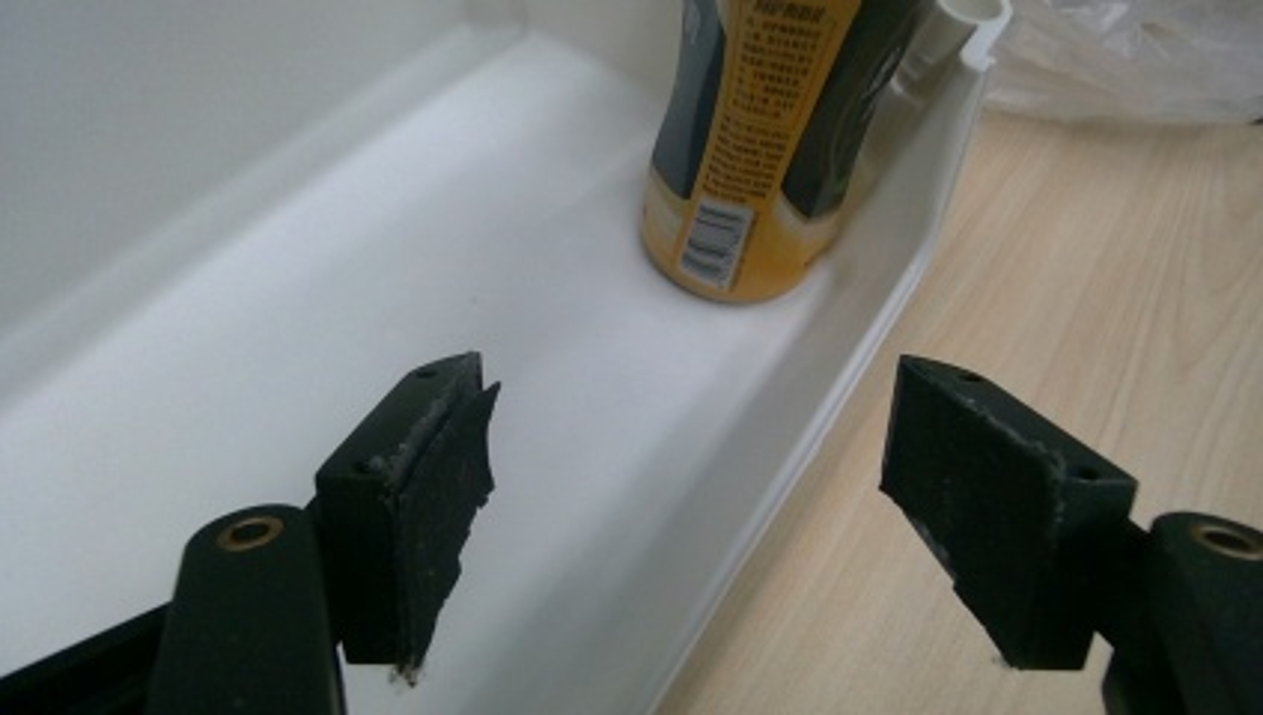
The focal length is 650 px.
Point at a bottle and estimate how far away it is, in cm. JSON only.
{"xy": [787, 64], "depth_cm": 13.4}
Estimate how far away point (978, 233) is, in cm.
23.3
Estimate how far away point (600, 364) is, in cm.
19.6
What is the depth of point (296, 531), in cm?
6.6
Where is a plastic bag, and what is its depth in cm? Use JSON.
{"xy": [1130, 61], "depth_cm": 21.4}
